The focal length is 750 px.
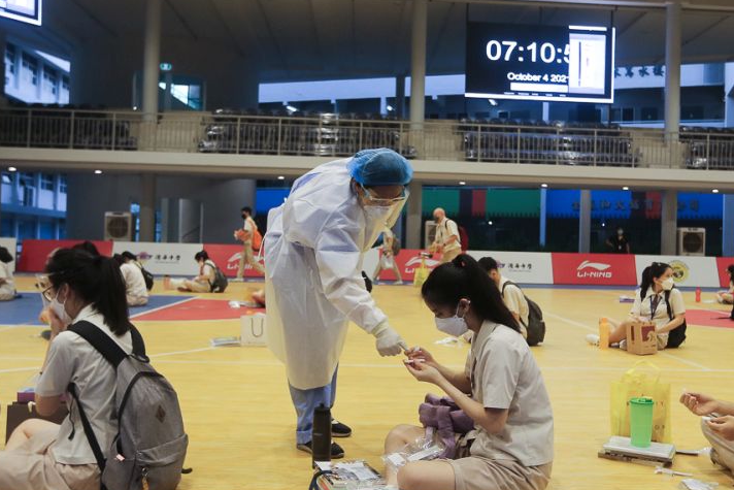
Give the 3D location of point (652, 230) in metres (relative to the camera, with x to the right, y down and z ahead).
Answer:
(12.99, -0.66, 33.32)

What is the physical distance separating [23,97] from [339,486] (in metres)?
35.3

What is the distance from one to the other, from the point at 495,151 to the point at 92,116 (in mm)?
12403

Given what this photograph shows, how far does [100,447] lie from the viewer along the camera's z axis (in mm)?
3263

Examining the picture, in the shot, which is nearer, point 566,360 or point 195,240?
point 566,360

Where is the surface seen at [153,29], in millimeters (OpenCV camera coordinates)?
(-6389, -6458, 22798)

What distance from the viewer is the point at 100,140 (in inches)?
892

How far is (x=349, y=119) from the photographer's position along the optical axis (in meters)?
23.6

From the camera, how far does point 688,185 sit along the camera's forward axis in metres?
22.8

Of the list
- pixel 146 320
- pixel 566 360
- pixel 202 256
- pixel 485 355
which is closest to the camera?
pixel 485 355

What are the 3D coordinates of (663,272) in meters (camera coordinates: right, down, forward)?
(3.40, 0.32, 8.38)

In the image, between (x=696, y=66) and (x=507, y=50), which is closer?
(x=507, y=50)

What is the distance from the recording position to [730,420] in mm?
3231

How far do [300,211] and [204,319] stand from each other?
7242 mm

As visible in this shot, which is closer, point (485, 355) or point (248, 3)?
point (485, 355)

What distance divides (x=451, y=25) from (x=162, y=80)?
10.8 metres

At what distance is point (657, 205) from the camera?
33.0 meters

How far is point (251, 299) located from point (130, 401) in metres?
9.85

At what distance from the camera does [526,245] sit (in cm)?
2965

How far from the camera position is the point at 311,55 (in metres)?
30.6

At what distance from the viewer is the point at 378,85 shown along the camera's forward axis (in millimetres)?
35630

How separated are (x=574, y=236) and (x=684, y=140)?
35.5ft

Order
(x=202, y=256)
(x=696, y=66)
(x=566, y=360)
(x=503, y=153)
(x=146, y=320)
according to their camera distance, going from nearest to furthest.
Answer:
(x=566, y=360) < (x=146, y=320) < (x=202, y=256) < (x=503, y=153) < (x=696, y=66)
